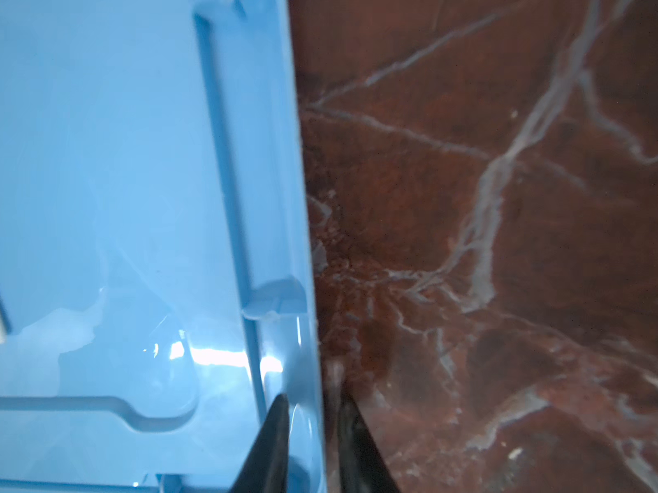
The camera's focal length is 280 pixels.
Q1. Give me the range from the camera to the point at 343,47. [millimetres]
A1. The point at 343,47 sits about 72 millimetres away.

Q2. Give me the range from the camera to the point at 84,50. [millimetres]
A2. The point at 84,50 sits about 70 millimetres away.

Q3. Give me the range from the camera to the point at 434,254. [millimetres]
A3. The point at 434,254 sits about 85 millimetres away.

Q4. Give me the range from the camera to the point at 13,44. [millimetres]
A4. The point at 13,44 sits about 70 millimetres away.

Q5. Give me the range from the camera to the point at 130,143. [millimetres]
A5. The point at 130,143 sits about 76 millimetres away.

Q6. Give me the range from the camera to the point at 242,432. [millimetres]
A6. The point at 242,432 sits about 100 millimetres away.

